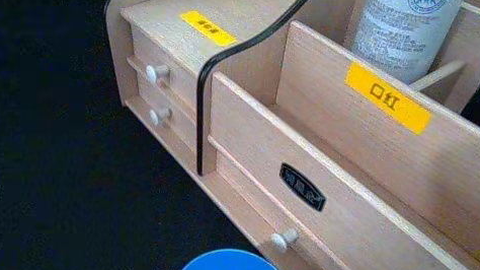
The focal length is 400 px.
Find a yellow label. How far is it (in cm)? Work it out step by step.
Pixel: (380, 92)
Endpoints: (348, 72), (426, 125)
Span in the image = sqrt((426 - 348)^2 + (125 - 72)^2) = 94 px
Actual span ≈ 4.9 cm
Distance = focal length * actual span / span in the image = 400 * 4.9 / 94 = 20.9 cm
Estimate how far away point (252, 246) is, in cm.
25.8
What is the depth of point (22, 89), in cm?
35.7
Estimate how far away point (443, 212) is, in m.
0.20
